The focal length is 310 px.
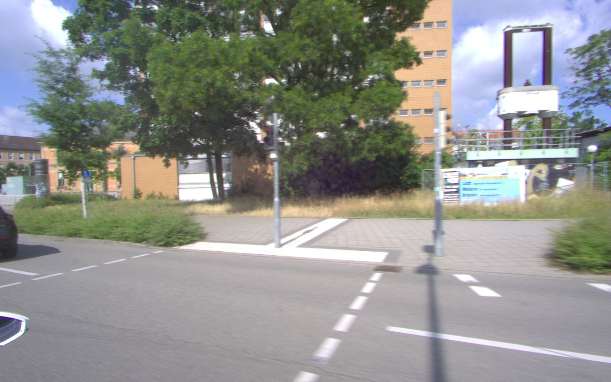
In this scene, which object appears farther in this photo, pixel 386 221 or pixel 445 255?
pixel 386 221

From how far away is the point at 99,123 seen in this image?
1260 cm

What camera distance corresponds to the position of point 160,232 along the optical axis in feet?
30.1

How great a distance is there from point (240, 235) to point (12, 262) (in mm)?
5652

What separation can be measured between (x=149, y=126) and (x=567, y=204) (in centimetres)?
2121

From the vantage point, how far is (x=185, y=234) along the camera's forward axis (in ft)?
31.8

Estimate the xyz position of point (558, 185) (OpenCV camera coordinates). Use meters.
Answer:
(11.48, -0.52, 14.21)

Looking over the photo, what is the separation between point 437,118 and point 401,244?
3.21m

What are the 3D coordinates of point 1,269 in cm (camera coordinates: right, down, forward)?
(-651, 148, 667)

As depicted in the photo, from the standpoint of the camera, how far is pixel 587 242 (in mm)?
5585

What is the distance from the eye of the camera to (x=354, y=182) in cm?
2522

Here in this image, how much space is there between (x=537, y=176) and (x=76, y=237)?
1931 cm

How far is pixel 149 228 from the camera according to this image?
9.59 m

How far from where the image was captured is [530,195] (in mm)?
14710

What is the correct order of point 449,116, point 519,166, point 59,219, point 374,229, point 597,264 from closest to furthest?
1. point 597,264
2. point 449,116
3. point 374,229
4. point 59,219
5. point 519,166

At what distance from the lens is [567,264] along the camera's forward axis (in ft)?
19.6

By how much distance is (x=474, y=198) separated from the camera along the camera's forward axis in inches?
511

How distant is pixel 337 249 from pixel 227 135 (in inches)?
360

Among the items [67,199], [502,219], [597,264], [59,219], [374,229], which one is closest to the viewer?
[597,264]

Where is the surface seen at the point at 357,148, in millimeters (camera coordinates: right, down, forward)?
(2752, -2468, 16550)

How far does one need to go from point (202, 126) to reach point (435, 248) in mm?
12459

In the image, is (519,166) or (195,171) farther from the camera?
(195,171)

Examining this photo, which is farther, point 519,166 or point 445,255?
point 519,166
